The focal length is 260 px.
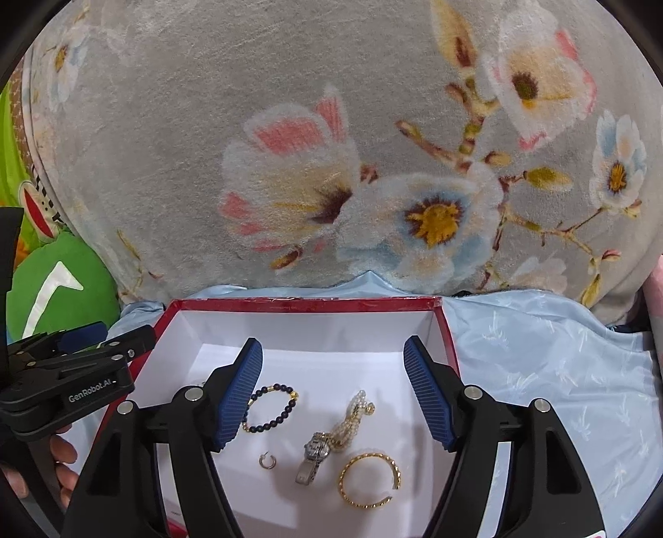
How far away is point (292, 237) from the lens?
31.7 cm

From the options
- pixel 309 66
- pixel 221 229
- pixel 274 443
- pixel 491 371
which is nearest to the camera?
pixel 309 66

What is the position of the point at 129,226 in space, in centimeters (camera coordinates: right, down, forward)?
(-32.6, -8.4, 31.1)

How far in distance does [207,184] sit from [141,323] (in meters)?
0.317

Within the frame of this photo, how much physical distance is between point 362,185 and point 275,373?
0.241 m

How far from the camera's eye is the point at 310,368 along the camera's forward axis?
11.63 inches

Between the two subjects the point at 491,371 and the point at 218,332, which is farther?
the point at 218,332

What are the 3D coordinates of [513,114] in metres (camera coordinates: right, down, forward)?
(0.183, -0.167, 0.173)

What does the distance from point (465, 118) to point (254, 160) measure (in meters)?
0.220

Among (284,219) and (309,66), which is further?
(284,219)

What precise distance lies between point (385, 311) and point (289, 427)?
0.525 feet

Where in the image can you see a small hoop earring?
[267, 460]

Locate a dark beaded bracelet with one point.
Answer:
[272,407]

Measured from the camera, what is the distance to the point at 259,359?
11.2 centimetres

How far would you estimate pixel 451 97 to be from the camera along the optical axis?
17.8cm

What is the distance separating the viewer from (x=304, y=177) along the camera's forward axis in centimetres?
25.7

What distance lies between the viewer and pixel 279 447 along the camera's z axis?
0.718 ft

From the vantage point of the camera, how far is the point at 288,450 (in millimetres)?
216

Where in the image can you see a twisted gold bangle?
(370, 480)

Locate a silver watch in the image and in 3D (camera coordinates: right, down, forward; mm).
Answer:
(315, 453), at (-17, 167, 203)

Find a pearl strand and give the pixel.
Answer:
[352, 418]

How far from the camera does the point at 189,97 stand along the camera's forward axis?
187mm
